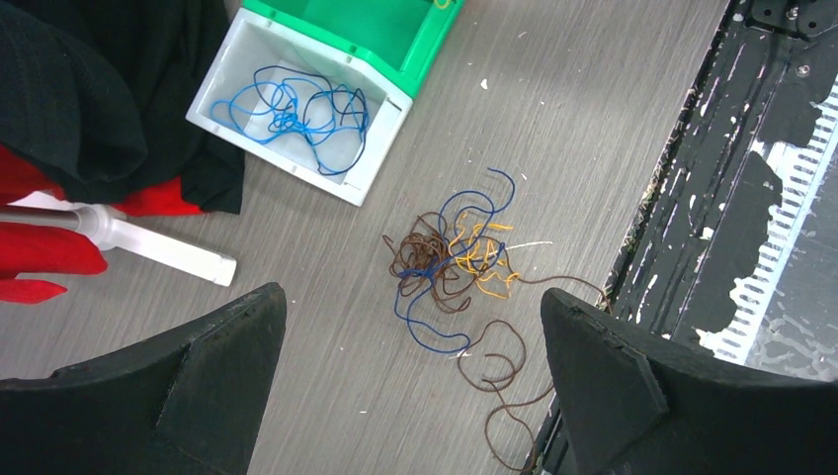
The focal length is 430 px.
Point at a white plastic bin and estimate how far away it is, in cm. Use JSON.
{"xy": [260, 45], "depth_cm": 43.3}
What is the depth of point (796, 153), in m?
0.399
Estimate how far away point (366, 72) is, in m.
0.390
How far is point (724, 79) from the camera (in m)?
0.414
